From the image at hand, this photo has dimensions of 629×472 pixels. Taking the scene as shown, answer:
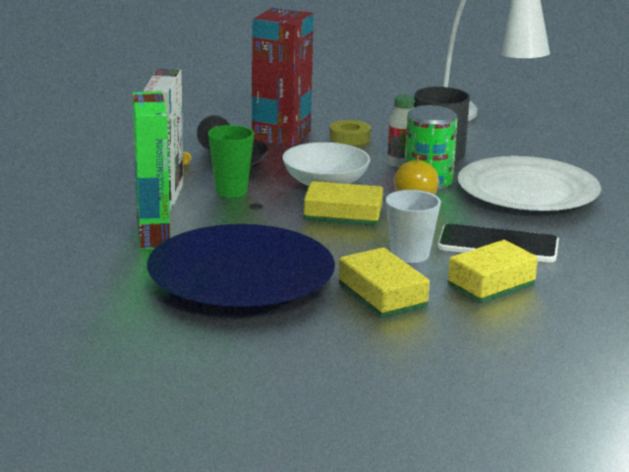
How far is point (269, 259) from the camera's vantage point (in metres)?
1.74

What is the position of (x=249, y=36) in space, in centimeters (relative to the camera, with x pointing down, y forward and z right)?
(-40.2, 268.7, -13.2)

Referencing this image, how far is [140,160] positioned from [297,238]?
23.2 cm

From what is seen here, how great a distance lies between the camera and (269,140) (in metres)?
2.14

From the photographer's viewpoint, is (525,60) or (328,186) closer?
(328,186)

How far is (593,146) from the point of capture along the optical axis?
2166 mm

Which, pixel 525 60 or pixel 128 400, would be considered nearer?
pixel 128 400

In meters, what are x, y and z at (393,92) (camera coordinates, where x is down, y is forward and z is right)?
(-0.256, 2.387, 0.142)

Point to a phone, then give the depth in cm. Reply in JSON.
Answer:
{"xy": [487, 236], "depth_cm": 181.4}

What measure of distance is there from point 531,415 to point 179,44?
142.3cm

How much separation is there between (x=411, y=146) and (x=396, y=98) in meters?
0.10

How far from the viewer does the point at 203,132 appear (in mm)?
2072

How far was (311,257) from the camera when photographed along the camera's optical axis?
173.1cm

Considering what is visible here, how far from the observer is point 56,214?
1.86m

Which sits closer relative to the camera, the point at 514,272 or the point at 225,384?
the point at 225,384

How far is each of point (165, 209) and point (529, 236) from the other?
49.5 centimetres

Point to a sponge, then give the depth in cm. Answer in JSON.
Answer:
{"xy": [491, 270], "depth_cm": 164.7}

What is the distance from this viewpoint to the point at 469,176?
2.00 m

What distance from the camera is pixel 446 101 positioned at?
212.5cm
